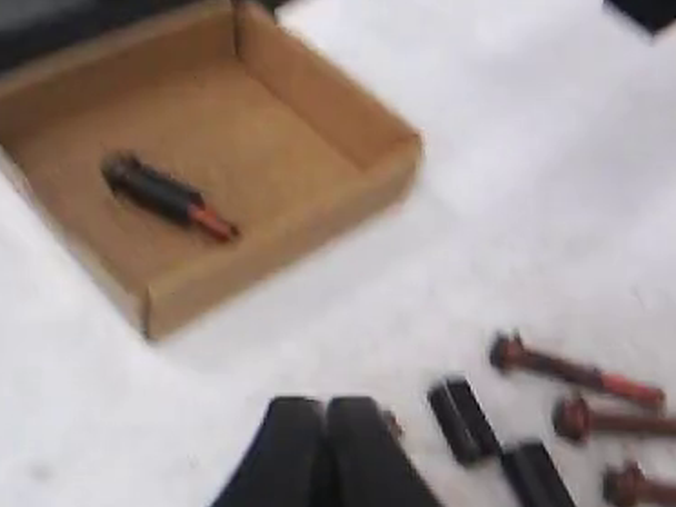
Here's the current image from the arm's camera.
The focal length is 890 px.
As far as I can tell, the surface at (538,335) is 407mm from the camera.
The distance from the camera to the surface at (606,440) is 374mm.
The surface at (59,435) is at a depth of 346mm.
The distance from the camera to the surface at (178,278) comes out to 353mm.
